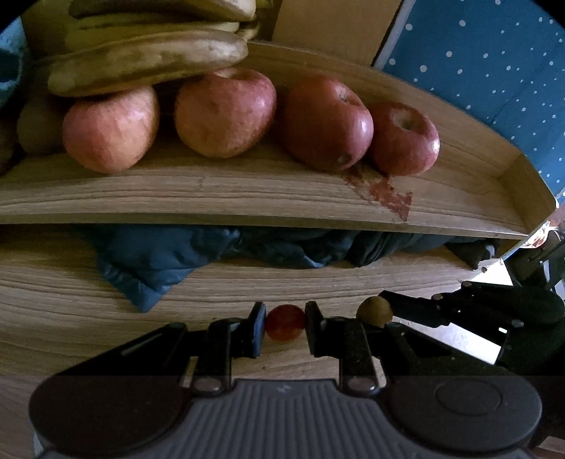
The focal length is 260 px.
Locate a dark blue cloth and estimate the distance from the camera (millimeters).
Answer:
(159, 258), 157 millimeters

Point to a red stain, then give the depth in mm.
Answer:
(388, 194), 193 mm

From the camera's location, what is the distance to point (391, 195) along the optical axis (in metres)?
0.193

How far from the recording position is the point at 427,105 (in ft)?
0.658

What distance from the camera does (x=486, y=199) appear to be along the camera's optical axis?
0.248 m

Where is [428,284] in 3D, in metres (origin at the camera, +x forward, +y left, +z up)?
(0.242, -0.148, -0.042)

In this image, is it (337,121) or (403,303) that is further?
(403,303)

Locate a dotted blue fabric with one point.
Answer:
(494,64)

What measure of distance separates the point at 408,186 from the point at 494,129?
0.660ft

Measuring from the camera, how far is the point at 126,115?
10.9cm

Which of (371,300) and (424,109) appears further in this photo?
(424,109)

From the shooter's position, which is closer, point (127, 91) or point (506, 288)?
point (127, 91)

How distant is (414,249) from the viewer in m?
0.248

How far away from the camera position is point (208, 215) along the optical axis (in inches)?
5.68

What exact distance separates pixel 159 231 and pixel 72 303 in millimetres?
98

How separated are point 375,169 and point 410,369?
17.7 centimetres

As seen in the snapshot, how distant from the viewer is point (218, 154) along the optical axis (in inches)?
5.88

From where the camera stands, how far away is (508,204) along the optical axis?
0.878 feet

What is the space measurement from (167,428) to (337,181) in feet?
0.580

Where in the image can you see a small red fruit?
(284, 322)

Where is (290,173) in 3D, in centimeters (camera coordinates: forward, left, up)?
(17.5, -0.3, 4.8)
